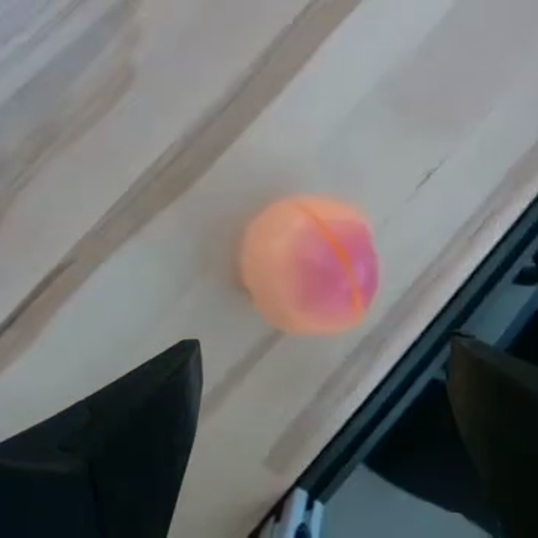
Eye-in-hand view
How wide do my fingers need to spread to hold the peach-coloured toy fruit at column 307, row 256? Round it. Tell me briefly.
Close to 5 cm.
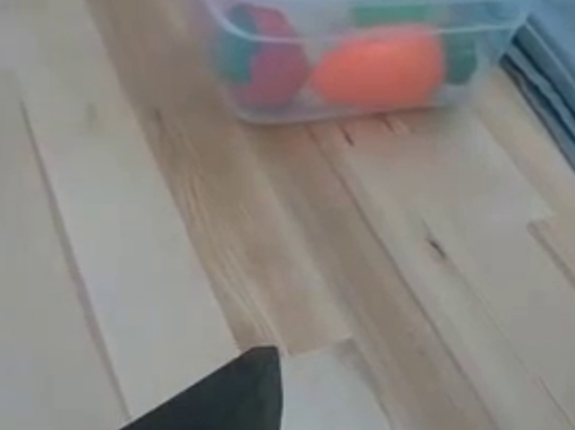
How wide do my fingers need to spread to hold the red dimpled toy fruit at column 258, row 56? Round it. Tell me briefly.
Close to 4 cm.
